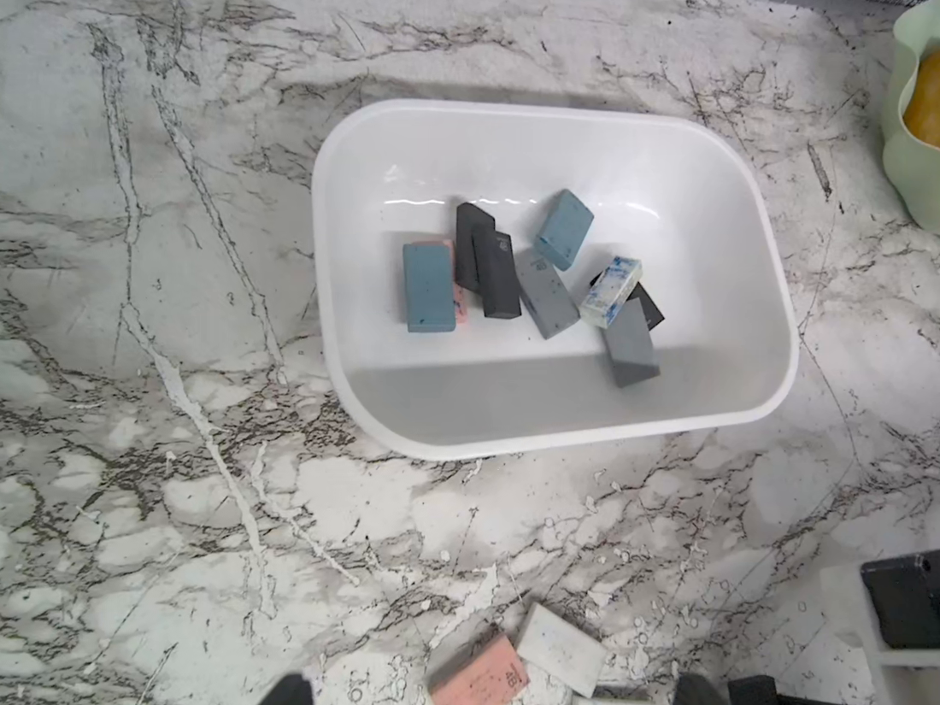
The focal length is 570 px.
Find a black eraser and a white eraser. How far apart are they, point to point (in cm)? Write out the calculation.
Black eraser: at (496, 266), depth ≈ 30.8 cm
White eraser: at (553, 647), depth ≈ 27.9 cm
Difference in the image plane ≈ 18.0 cm
Depth difference = 30.8 - 27.9 = 2.9 cm
Straight-line distance = sqrt(difference in the image plane^2 + depth difference^2) = sqrt(18.0^2 + 2.9^2) = 18.2 cm
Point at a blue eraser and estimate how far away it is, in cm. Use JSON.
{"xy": [570, 220], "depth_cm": 33.6}
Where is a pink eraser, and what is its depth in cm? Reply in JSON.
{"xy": [484, 685], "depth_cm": 26.6}
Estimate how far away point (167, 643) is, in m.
0.245
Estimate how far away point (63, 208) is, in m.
0.275
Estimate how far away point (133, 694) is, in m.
0.237
